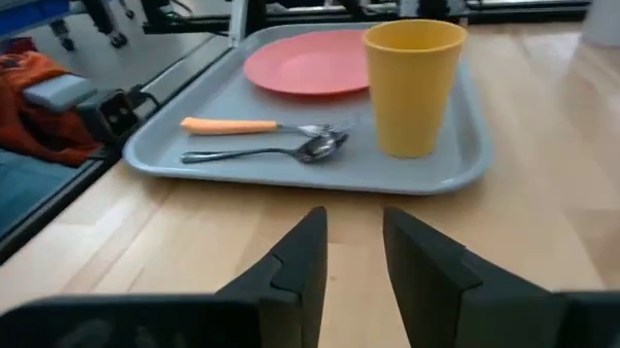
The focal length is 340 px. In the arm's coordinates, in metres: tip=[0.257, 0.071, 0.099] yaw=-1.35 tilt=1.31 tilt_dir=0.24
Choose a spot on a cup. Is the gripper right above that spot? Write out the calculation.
Cup: at (399, 57)
Spot straight below the gripper: below the image
Gap right in the image ≈ 0.040 m
Gap up in the image ≈ 0.170 m
Image right, in the arm's axes = (cos(yaw), sin(yaw)) = (cos(-1.35), sin(-1.35)) = (0.219, -0.976)
Image up, in the arm's axes = (-sin(yaw), cos(yaw)) = (0.976, 0.219)
Move = gap right × image right + gap up × image up = 0.040 × (0.219, -0.976) + 0.170 × (0.976, 0.219) = (0.175, -0.002) m
Target = tip + move = (0.257, 0.071) + (0.175, -0.002) = (0.432, 0.069) m
Length of the move = √(0.175² + (-0.002)²) = 0.175 m
Lined up (within 0.02 m)? 0.175 ≥ 0.02, so no
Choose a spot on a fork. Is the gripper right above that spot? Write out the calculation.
Fork: at (200, 127)
Spot straight below the gripper: below the image
Gap right in the image ≈ -0.163 m
Gap up in the image ≈ 0.248 m
Image right, in the arm's axes = (cos(yaw), sin(yaw)) = (cos(-1.35), sin(-1.35)) = (0.219, -0.976)
Image up, in the arm's axes = (-sin(yaw), cos(yaw)) = (0.976, 0.219)
Move = gap right × image right + gap up × image up = -0.163 × (0.219, -0.976) + 0.248 × (0.976, 0.219) = (0.206, 0.213) m
Target = tip + move = (0.257, 0.071) + (0.206, 0.213) = (0.463, 0.284) m
Length of the move = √(0.206² + 0.213²) = 0.296 m
Lined up (within 0.02 m)? 0.296 ≥ 0.02, so no
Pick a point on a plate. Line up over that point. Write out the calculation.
Plate: at (312, 63)
Spot straight below the gripper: below the image
Gap right in the image ≈ -0.046 m
Gap up in the image ≈ 0.438 m
Image right, in the arm's axes = (cos(yaw), sin(yaw)) = (cos(-1.35), sin(-1.35)) = (0.219, -0.976)
Image up, in the arm's axes = (-sin(yaw), cos(yaw)) = (0.976, 0.219)
Move = gap right × image right + gap up × image up = -0.046 × (0.219, -0.976) + 0.438 × (0.976, 0.219) = (0.417, 0.141) m
Target = tip + move = (0.257, 0.071) + (0.417, 0.141) = (0.674, 0.212) m
Length of the move = √(0.417² + 0.141²) = 0.440 m
Lined up before the move (within 0.02 m)? 0.440 ≥ 0.02, so no
